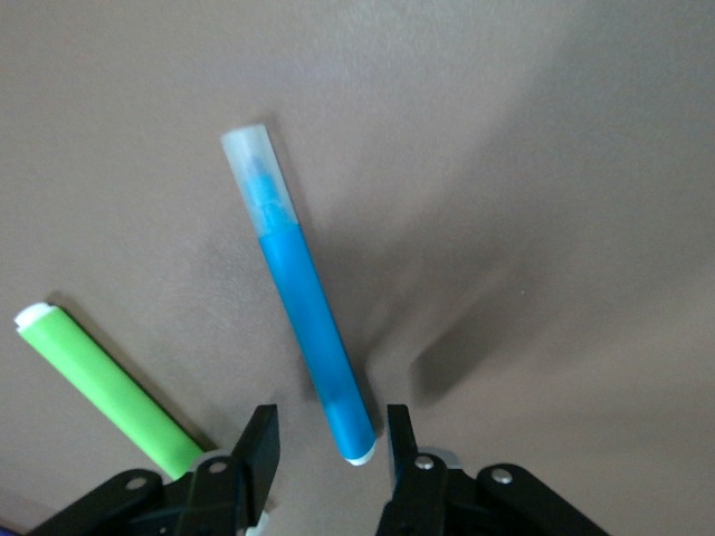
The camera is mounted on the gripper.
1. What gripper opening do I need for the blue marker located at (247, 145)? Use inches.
0.5 in
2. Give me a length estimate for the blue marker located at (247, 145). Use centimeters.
13.1 cm
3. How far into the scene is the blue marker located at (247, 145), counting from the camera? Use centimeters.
14.0 cm
